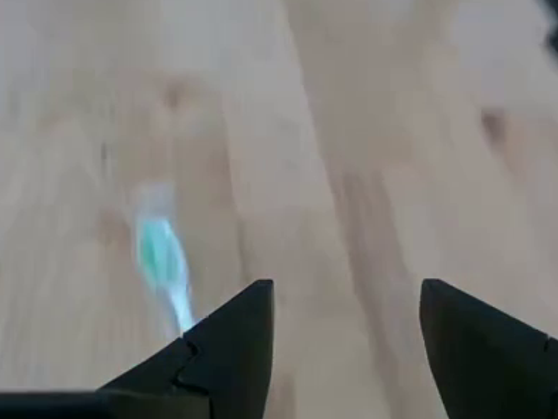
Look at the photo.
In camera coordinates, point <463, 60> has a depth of 28.0 centimeters.
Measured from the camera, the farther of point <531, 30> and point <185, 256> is point <531, 30>.
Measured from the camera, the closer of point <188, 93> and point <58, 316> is point <58, 316>.
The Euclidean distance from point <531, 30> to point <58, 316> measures 32.4 centimeters.
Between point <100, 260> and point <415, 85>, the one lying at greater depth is point <415, 85>.
